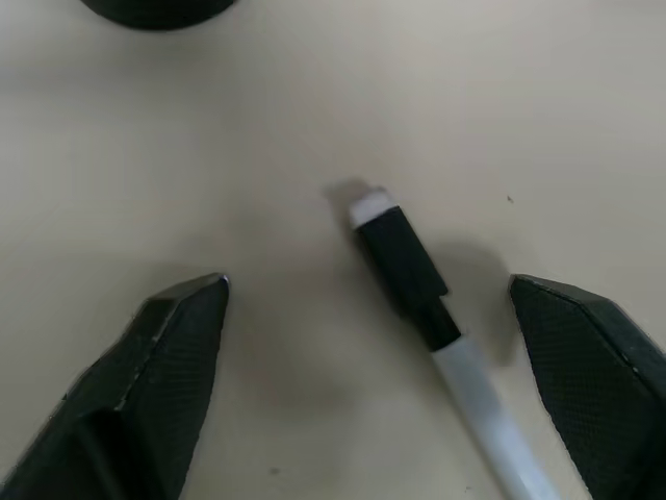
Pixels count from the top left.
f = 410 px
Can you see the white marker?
yep

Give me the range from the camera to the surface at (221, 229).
~104 mm

